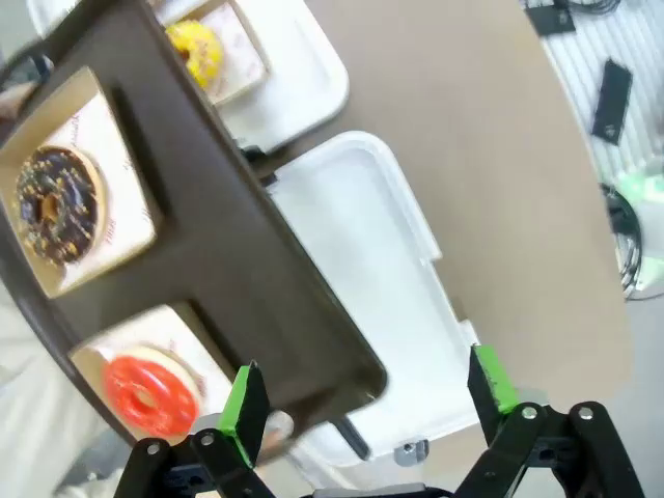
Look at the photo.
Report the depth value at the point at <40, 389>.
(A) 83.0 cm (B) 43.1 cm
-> (B)
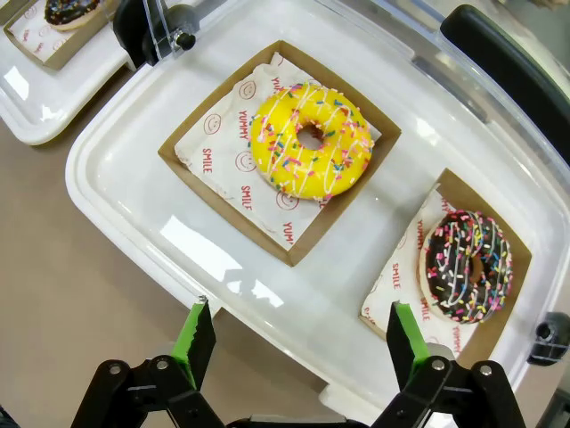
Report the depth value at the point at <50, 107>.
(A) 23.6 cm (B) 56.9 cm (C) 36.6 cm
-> (A)
